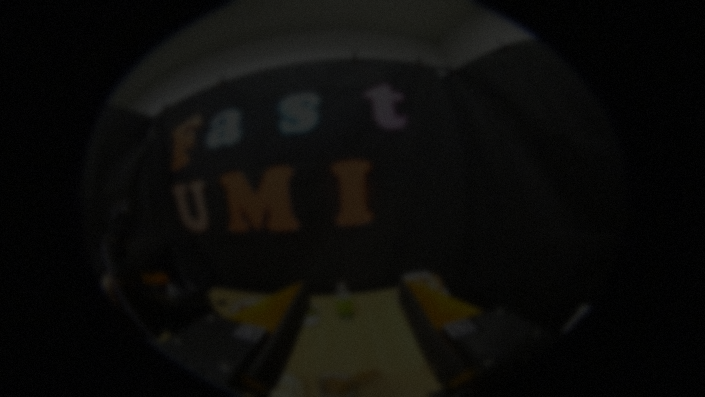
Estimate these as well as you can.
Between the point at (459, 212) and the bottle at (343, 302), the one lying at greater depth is the point at (459, 212).
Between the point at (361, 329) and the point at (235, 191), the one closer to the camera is the point at (361, 329).
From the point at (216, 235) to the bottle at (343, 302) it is 72.3 centimetres.
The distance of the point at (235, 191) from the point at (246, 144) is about 25.1 centimetres.
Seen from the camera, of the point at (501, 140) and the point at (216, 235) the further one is the point at (216, 235).
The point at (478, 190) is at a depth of 74.2 centimetres.
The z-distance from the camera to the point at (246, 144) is 72.6 centimetres.
